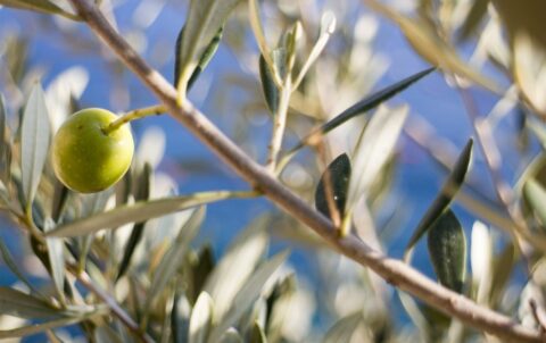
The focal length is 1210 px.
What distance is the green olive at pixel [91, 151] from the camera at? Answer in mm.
293 millimeters
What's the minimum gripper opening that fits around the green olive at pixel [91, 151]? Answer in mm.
19 millimeters
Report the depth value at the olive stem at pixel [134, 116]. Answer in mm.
279 millimeters
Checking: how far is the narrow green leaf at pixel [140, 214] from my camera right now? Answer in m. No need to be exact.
0.26 meters
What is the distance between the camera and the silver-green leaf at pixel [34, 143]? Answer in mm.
310 millimeters
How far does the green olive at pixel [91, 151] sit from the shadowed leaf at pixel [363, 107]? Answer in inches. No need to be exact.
3 inches
